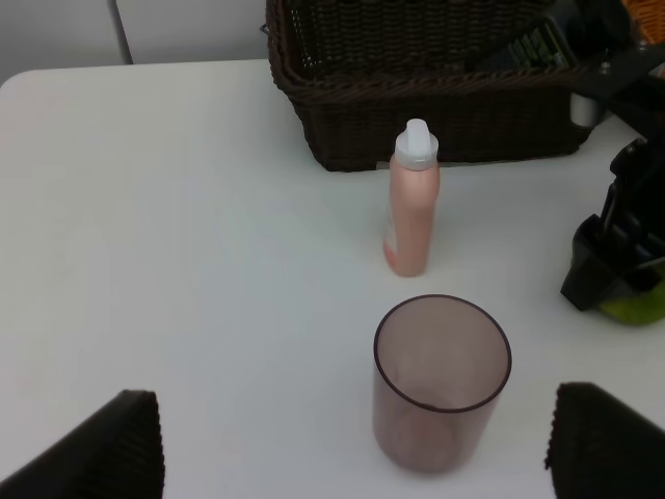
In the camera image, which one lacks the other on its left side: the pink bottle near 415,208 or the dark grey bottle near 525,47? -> the pink bottle
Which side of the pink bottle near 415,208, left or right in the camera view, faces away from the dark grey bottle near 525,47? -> left
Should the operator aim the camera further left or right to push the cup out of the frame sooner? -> left
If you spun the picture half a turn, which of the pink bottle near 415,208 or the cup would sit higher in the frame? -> the cup
